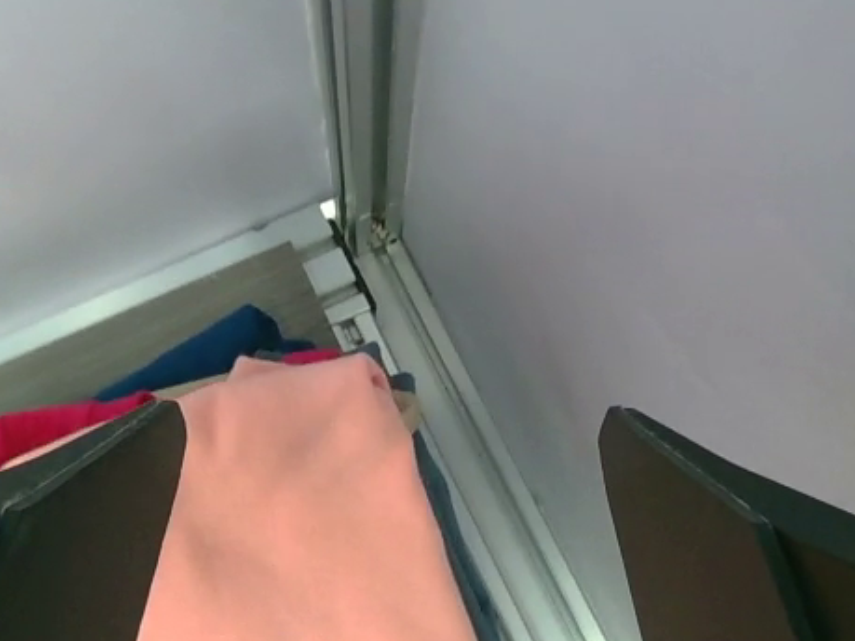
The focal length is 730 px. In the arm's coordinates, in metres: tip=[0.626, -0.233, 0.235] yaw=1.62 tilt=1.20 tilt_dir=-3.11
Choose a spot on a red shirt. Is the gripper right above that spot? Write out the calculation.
Red shirt: at (25, 435)
Where the gripper would land: (380, 484)
Error right in the image: about -0.137 m
Error up in the image: about 0.023 m
Image right, in the arm's axes = (cos(yaw), sin(yaw)) = (cos(1.62), sin(1.62)) = (-0.049, 0.999)
Image up, in the arm's axes = (-sin(yaw), cos(yaw)) = (-0.999, -0.049)
Move = error right * image right + error up * image up = -0.137 * (-0.049, 0.999) + 0.023 * (-0.999, -0.049) = (-0.016, -0.138) m
Goal = tip + move = (0.626, -0.233) + (-0.016, -0.138) = (0.610, -0.371) m
Distance to move = sqrt((-0.016)^2 + (-0.138)^2) = 0.139 m
Lined up (within 0.02 m)? 0.139 >= 0.02, so no
